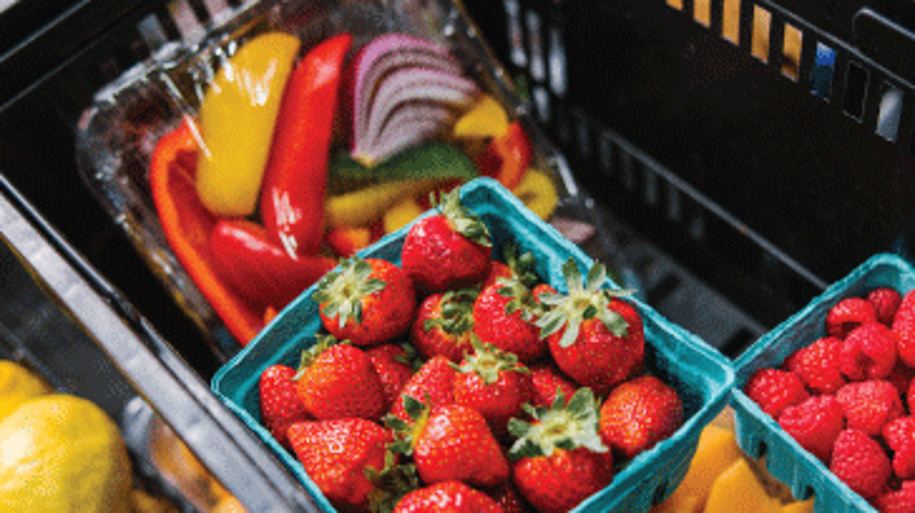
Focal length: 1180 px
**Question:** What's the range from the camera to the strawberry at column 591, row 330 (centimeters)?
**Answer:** 34.4 centimeters or so.

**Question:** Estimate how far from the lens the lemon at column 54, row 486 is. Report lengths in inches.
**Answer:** The lemon at column 54, row 486 sits about 15.3 inches away.

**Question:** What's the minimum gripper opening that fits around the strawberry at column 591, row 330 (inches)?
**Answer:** Around 1.1 inches, I'd say.

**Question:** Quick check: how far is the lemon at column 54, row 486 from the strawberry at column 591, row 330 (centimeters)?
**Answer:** About 18.6 centimeters, straight-line.

